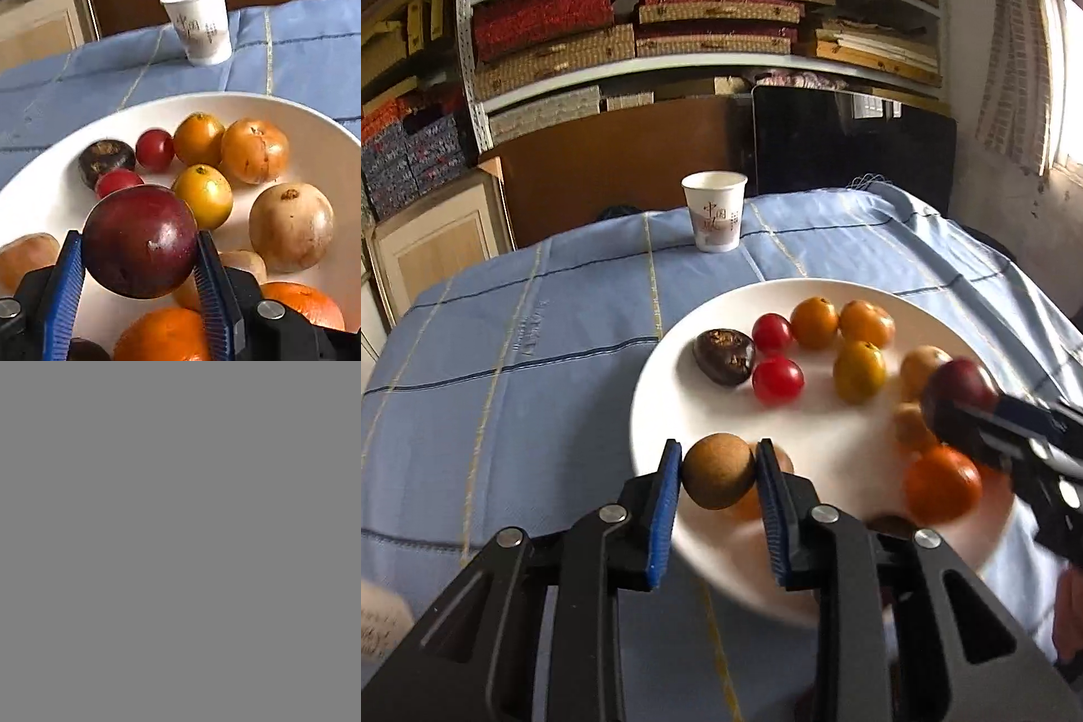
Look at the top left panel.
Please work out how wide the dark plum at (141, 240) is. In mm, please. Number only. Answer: 37
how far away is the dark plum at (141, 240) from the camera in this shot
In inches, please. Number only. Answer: 4.3
